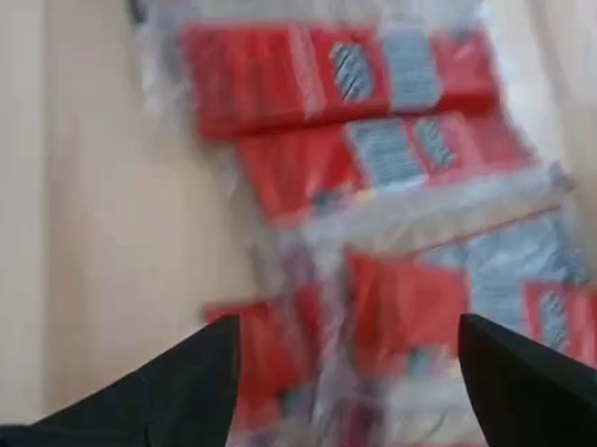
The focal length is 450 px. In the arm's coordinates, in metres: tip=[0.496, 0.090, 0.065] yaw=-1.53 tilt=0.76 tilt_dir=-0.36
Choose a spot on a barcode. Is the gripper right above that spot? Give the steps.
Barcode: at (388, 159)
Spot straight below the gripper: (290, 352)
Offset right in the image ≈ 0.045 m
Offset up in the image ≈ 0.085 m
Image right, in the arm's axes = (cos(yaw), sin(yaw)) = (cos(-1.53), sin(-1.53)) = (0.041, -0.999)
Image up, in the arm's axes = (-sin(yaw), cos(yaw)) = (0.999, 0.041)
Move = offset right · image right + offset up · image up = 0.045 · (0.041, -0.999) + 0.085 · (0.999, 0.041) = (0.087, -0.041) m
New position = tip + move = (0.496, 0.090) + (0.087, -0.041) = (0.583, 0.049) m
Distance to move = √(0.087² + (-0.041)²) = 0.096 m
Lined up (within 0.02 m)? 0.096 ≥ 0.02, so no
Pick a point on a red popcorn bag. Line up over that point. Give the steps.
Red popcorn bag: at (283, 75)
Spot straight below the gripper: (290, 352)
Offset right in the image ≈ -0.007 m
Offset up in the image ≈ 0.109 m
Image right, in the arm's axes = (cos(yaw), sin(yaw)) = (cos(-1.53), sin(-1.53)) = (0.041, -0.999)
Image up, in the arm's axes = (-sin(yaw), cos(yaw)) = (0.999, 0.041)
Move = offset right · image right + offset up · image up = -0.007 · (0.041, -0.999) + 0.109 · (0.999, 0.041) = (0.109, 0.011) m
New position = tip + move = (0.496, 0.090) + (0.109, 0.011) = (0.605, 0.101) m
Distance to move = √(0.109² + 0.011²) = 0.110 m
Already lined up (within 0.02 m)? 0.110 ≥ 0.02, so no
